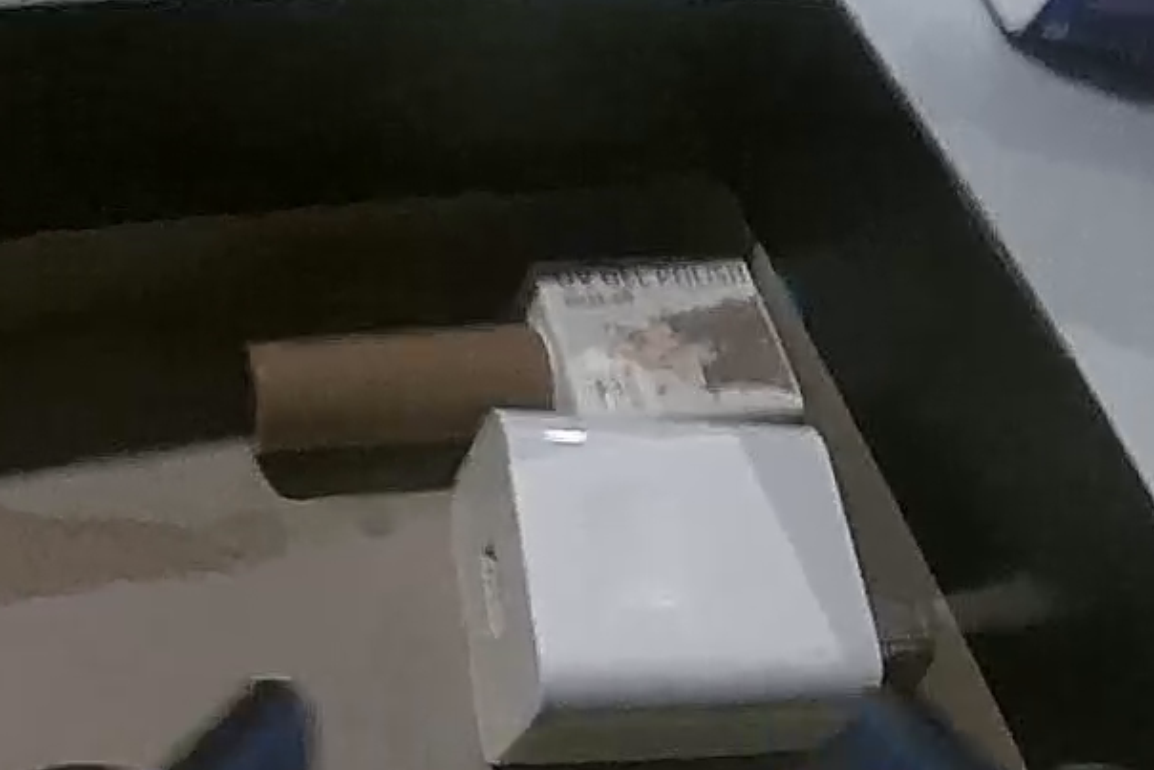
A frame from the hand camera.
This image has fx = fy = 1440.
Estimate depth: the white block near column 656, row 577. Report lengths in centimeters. Approximately 18.6 centimeters
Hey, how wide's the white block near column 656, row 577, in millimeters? Approximately 55 millimeters
